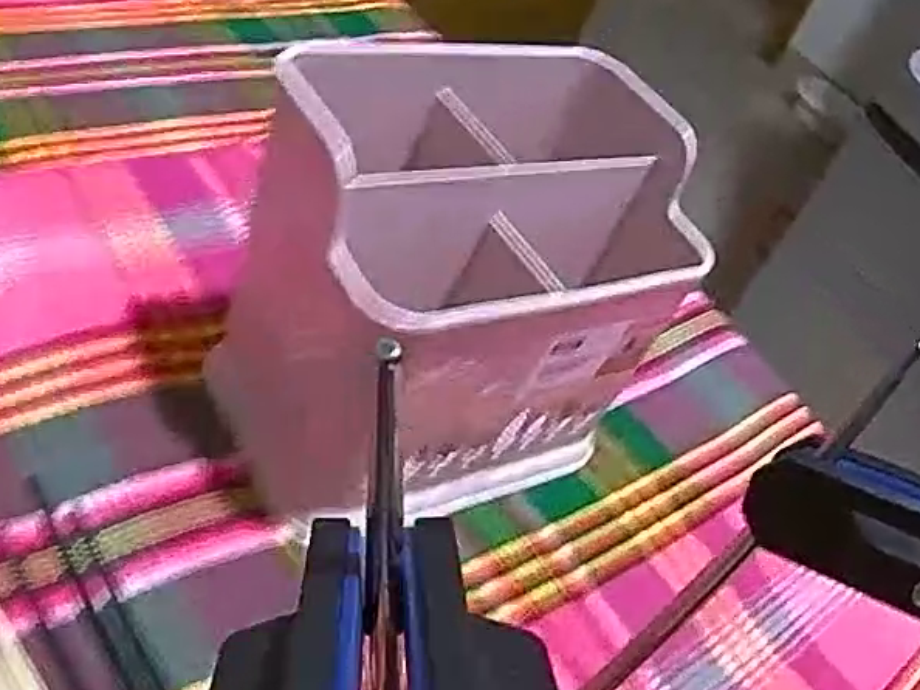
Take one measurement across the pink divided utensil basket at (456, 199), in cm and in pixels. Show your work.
Physical span ≈ 17.3 cm
Edges: (460, 45), (460, 507)
Span in the image = 507 - 45 = 462 px
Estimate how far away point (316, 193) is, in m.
0.277
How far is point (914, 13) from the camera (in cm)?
258.4
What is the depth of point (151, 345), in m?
0.369
